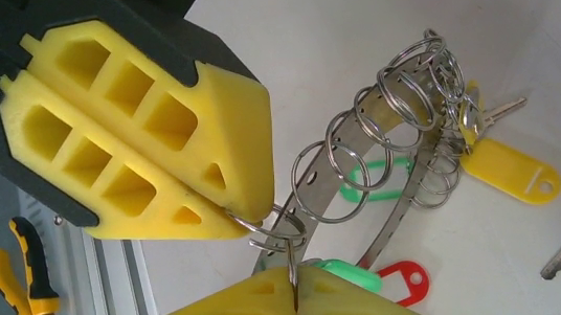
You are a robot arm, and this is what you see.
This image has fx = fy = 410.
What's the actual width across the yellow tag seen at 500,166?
22 millimeters
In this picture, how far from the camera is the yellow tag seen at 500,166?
210 millimeters
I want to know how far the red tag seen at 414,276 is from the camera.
219 millimeters
